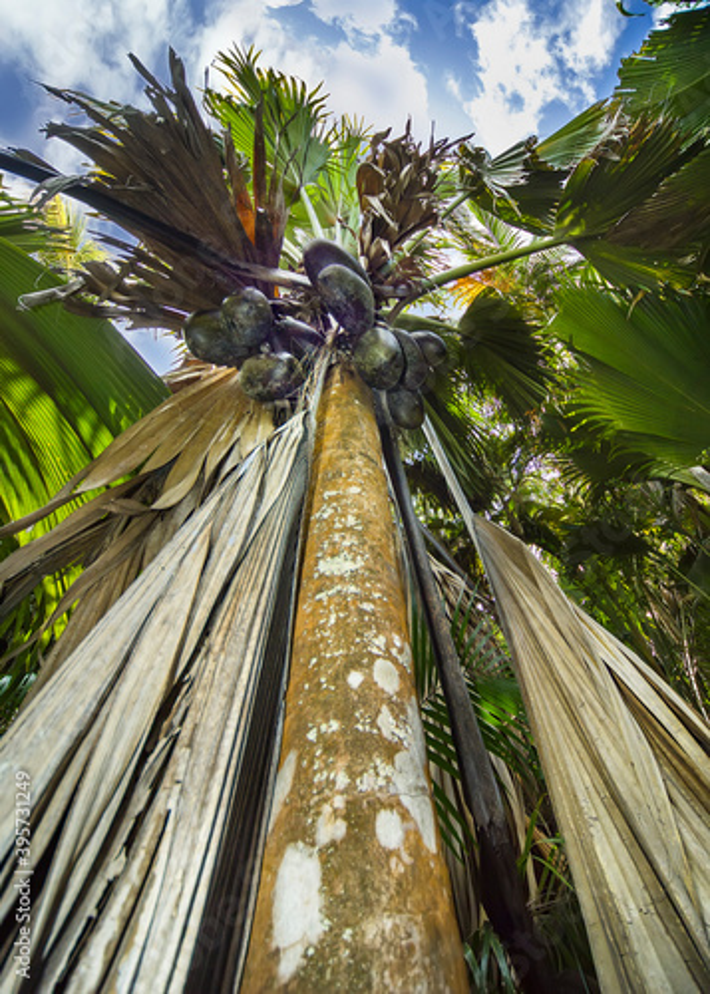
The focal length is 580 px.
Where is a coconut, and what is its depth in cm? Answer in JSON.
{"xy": [347, 299], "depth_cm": 260.8}
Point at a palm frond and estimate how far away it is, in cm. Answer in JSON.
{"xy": [502, 352], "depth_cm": 457.1}
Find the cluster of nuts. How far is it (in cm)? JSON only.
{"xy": [297, 338], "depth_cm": 292.0}
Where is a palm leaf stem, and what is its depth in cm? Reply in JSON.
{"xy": [476, 269], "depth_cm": 376.4}
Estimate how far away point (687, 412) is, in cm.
341.2
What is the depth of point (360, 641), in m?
1.505
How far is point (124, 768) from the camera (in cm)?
134.7
